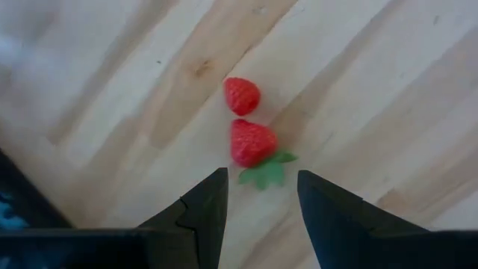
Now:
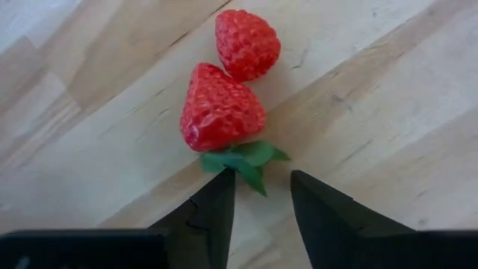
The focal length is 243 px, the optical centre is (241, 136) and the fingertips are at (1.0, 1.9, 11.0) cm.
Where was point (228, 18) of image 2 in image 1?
[228, 85]
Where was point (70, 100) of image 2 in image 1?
[152, 146]
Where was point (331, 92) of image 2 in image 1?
[299, 109]
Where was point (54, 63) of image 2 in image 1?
[141, 127]
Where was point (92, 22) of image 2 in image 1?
[158, 99]
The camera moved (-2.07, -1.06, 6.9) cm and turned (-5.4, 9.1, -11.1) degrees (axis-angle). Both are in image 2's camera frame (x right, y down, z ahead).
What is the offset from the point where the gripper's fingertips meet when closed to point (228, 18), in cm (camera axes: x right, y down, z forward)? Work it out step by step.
Same point in image 1: (228, 85)
Lens distortion: small
Without the rotation = (228, 85) rotated by (5.4, -9.1, 11.1) degrees = (201, 54)
Shift in y = 54 - 18 = 36 px
Pixels from centre = 54 - 136 = -82 px
Depth = (focal length * move down - pixels from centre * move ahead) / shift = (243 * (-1.06) - (-82) * 6.9) / 36 = (-257.58 - (-565.8)) / 36 = 308.22 / 36 = 8.6 cm
Right of the camera = (x - centre x) * depth / focal length = (228 - 241) * 8.6 / 243 = -0.5 cm
Down from the camera = (y - centre y) * depth / focal length = (18 - 136) * 8.6 / 243 = -4.2 cm
From the fingertips = (right, down, depth) - fingertips = (-0.5, -4.2, 8.6) - (1.0, 1.9, 11.0) = (-1.5, -6.1, -2.4) cm
Between the fingers? no
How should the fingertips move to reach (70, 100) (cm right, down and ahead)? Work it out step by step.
Same point in image 1: (152, 146)
Lens distortion: small
Without the rotation = (152, 146) rotated by (5.4, -9.1, 11.1) degrees = (107, 100)
Shift in x = 107 - 70 = 37 px
Pixels from centre = 107 - 241 = -134 px
Depth = (focal length * move right - pixels from centre * move ahead) / shift = (243 * (-2.07) - (-134) * 6.9) / 37 = (-503.01 - (-924.6)) / 37 = 421.59 / 37 = 11.4 cm
Right of the camera = (x - centre x) * depth / focal length = (70 - 241) * 11.4 / 243 = -8.0 cm
Down from the camera = (y - centre y) * depth / focal length = (100 - 136) * 11.4 / 243 = -1.7 cm
From the fingertips = (right, down, depth) - fingertips = (-8.0, -1.7, 11.4) - (1.0, 1.9, 11.0) = (-9.0, -3.6, 0.4) cm
Between the fingers? no
